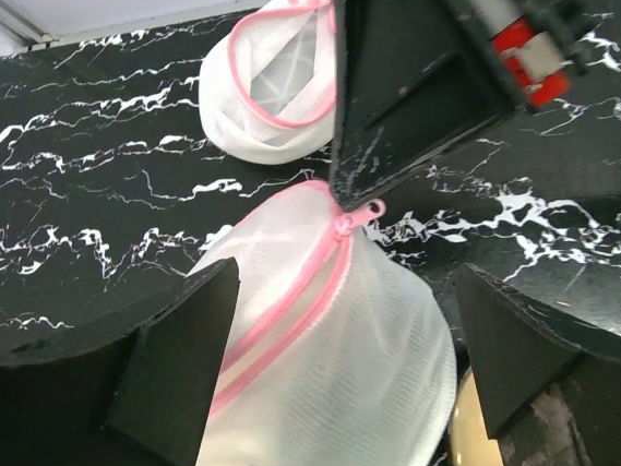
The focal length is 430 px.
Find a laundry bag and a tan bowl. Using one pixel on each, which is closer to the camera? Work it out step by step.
Laundry bag: at (267, 93), depth ≈ 40.6 cm
Tan bowl: at (476, 458), depth ≈ 23.8 cm
Depths: 23.8 < 40.6
Closer: tan bowl
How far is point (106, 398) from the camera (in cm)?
7.4
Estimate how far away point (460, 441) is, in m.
0.24
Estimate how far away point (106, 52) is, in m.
0.50
